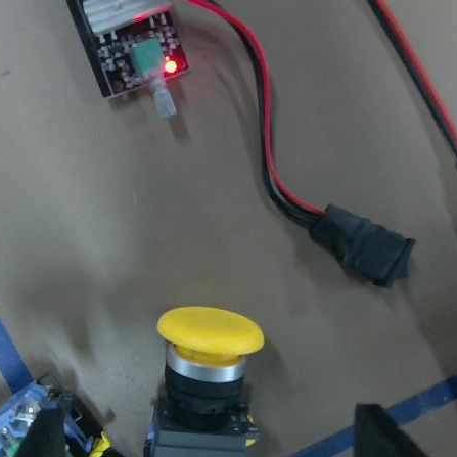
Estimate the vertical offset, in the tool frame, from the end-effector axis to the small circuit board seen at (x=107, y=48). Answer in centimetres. 12.9 cm up.
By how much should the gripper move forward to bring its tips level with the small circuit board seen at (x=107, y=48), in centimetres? Approx. 3.1 cm.
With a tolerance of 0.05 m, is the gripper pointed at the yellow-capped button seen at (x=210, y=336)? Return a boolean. True
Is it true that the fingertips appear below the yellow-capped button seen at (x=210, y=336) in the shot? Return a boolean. True.
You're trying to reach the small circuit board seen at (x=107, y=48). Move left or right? Left.
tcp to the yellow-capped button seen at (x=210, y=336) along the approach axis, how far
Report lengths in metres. Approx. 0.006 m.
